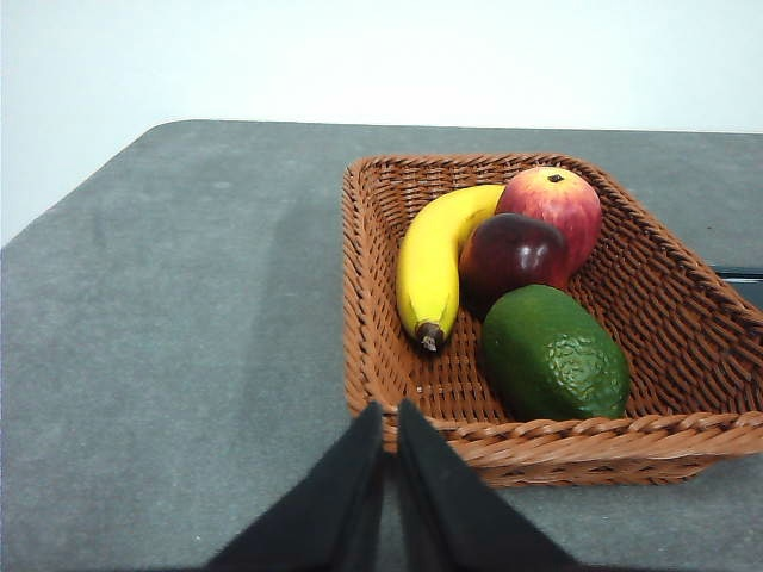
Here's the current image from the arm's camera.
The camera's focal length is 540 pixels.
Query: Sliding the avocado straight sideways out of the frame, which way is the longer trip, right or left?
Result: left
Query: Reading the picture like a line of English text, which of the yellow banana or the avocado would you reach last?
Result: the avocado
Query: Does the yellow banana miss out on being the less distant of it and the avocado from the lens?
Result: yes
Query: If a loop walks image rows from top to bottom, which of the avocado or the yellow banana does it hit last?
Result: the avocado
